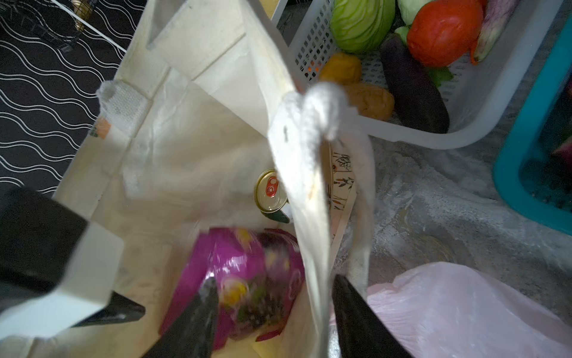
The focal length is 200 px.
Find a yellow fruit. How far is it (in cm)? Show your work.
Position in the image: (342, 69)
Endpoints: (324, 65), (361, 72)
Size in pixels = sqrt((361 - 324)^2 + (72 - 65)^2) = 38 px
True size: about 5.9 cm
Depth = focal length * true size / size in pixels = 200 * 5.9 / 38 = 31.1 cm
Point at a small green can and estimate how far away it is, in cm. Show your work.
Position in the image: (271, 198)
Endpoints: (260, 175), (282, 222)
Size in pixels = sqrt((282 - 260)^2 + (222 - 175)^2) = 52 px
True size: about 6.3 cm
Depth = focal length * true size / size in pixels = 200 * 6.3 / 52 = 24.2 cm
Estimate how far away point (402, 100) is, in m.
0.27
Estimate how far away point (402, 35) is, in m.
0.30
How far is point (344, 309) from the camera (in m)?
0.08
